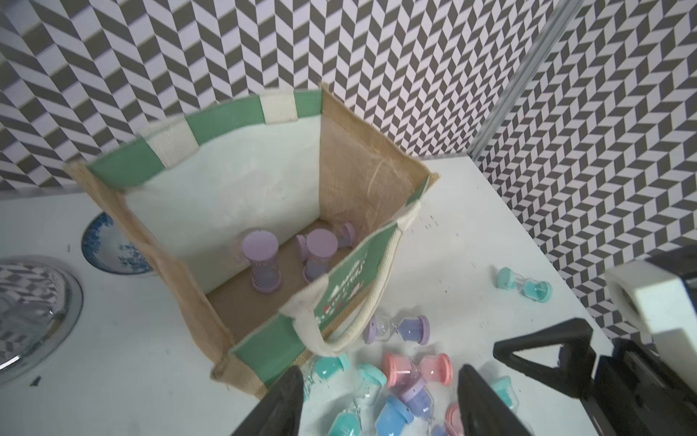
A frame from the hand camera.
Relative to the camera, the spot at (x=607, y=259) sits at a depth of 0.529m.
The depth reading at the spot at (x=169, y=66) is 0.373m.
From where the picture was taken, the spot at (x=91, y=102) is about 0.373m away.
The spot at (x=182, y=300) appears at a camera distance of 0.160m.
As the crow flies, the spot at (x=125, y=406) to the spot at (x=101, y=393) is 0.033m.
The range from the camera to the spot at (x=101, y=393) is 0.303m.
